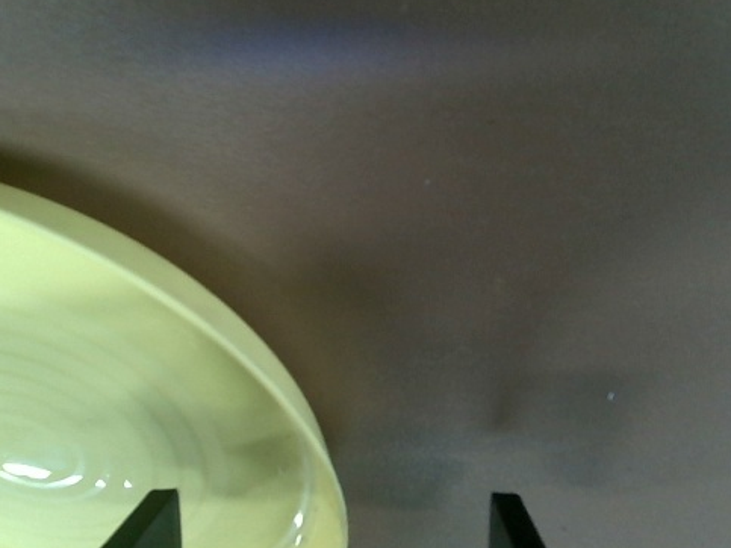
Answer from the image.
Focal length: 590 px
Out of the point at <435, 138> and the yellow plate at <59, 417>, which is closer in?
the point at <435, 138>
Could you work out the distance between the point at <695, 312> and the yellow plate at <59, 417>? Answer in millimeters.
157 millimeters
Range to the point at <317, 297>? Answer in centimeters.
12.9 centimeters
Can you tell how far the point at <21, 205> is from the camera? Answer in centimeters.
11.4 centimeters
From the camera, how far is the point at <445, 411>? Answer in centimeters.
14.5 centimeters
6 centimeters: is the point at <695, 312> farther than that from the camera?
yes
